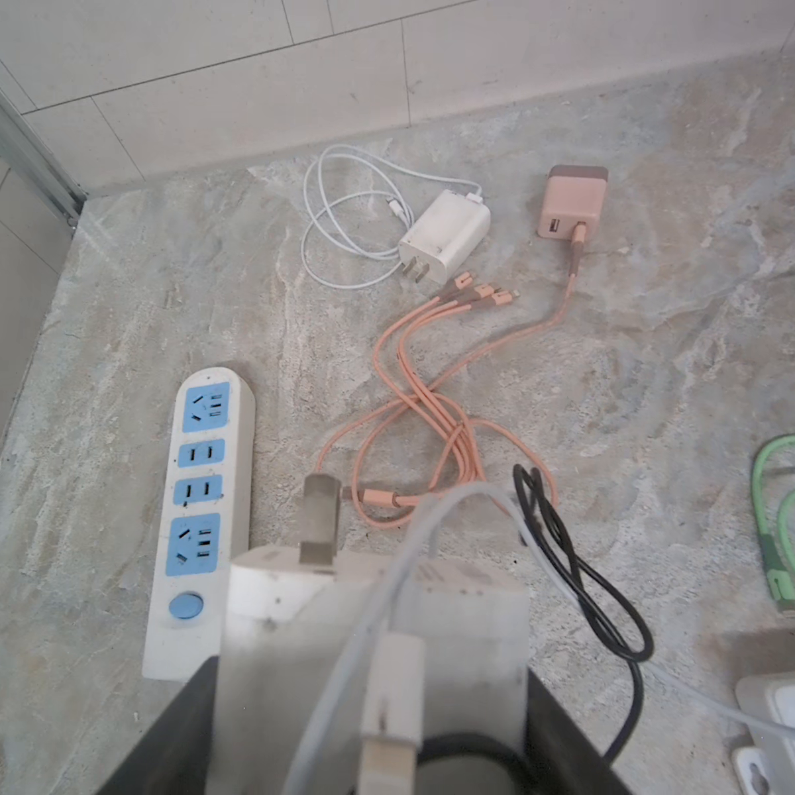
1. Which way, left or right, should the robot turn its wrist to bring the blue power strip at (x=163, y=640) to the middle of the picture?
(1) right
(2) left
2
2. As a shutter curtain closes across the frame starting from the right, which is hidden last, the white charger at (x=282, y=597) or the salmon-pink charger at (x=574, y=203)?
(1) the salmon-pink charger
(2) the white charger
2
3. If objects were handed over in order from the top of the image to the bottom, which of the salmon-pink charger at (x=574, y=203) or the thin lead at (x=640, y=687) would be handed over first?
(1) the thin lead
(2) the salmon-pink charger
2
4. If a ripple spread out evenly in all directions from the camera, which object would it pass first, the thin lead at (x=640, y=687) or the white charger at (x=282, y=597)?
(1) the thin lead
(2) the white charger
2
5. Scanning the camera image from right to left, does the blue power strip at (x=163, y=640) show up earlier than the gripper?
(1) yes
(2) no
2
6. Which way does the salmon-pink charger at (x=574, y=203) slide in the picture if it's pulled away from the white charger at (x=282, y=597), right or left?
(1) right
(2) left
1
